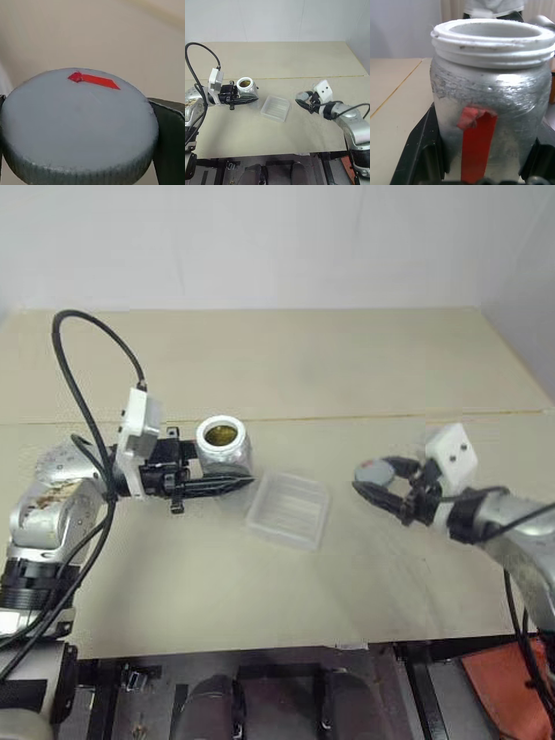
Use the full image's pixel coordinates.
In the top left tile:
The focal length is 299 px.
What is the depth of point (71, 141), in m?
0.080
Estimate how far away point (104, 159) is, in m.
0.076
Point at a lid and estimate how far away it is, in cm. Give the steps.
Location: (77, 129)
Opposite edges: (0, 133), (158, 133)
Apparent size = 158 − 0 = 158 px
Actual size ≈ 4.5 cm
Distance = focal length × actual size ÷ apparent size = 299 × 4.5 ÷ 158 = 8.5 cm
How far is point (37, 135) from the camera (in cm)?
8.2
